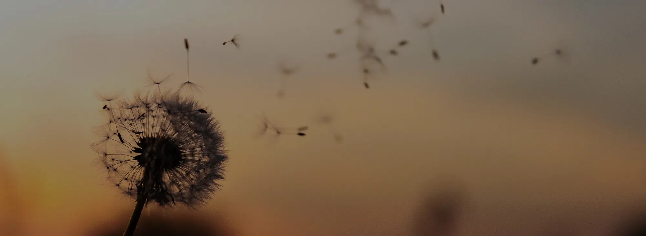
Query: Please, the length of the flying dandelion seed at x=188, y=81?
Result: 1.6 centimeters
